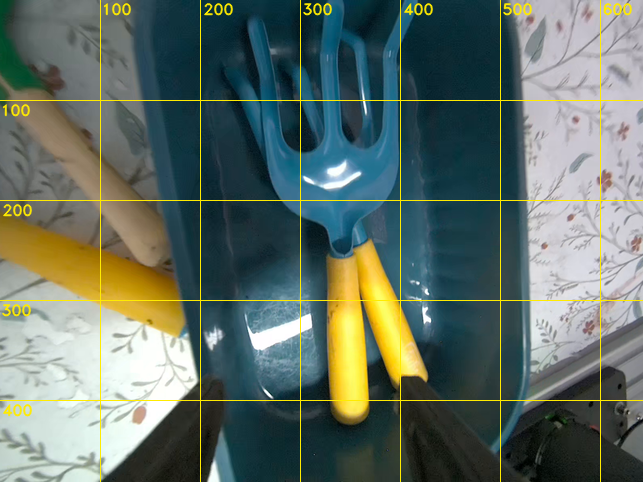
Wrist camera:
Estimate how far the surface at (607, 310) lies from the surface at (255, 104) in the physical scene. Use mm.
Just about 367 millimetres.
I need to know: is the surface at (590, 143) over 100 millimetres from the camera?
Yes
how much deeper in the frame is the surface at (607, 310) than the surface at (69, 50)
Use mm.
141 millimetres, approximately.
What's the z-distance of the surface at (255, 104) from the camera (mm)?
138 millimetres from the camera.
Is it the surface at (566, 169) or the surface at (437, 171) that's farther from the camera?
the surface at (566, 169)
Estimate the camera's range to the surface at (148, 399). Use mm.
The depth is 155 millimetres.
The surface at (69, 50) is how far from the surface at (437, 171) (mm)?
About 210 millimetres, straight-line.
